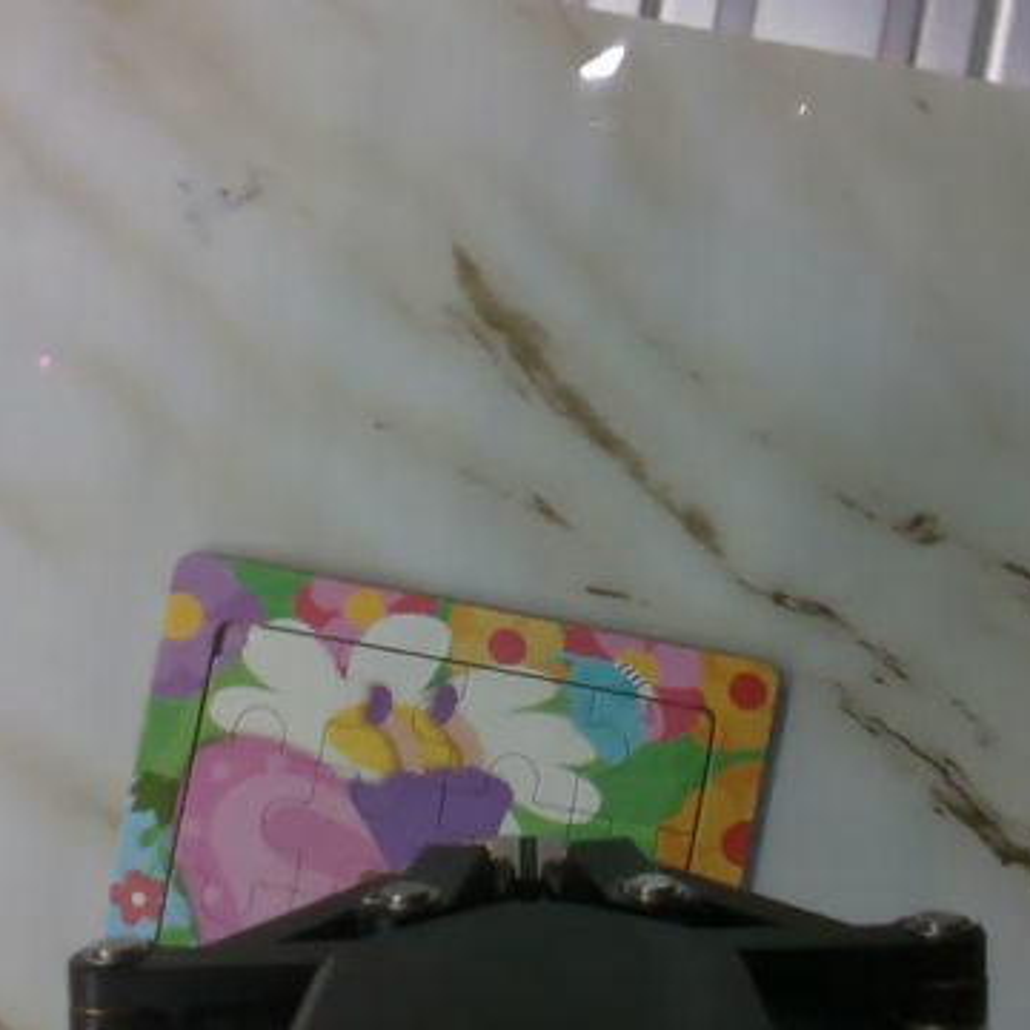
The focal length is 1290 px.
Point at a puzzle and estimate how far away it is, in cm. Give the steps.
Pixel: (381, 725)
Edges: (142, 742), (747, 855)
Size in pixels = sqrt((747 - 142)^2 + (855 - 742)^2) = 615 px
True size: about 14.8 cm
Depth = focal length * true size / size in pixels = 1290 * 14.8 / 615 = 31.0 cm
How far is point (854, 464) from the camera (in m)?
0.313
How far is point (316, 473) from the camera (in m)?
0.315
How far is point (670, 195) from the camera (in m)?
0.313
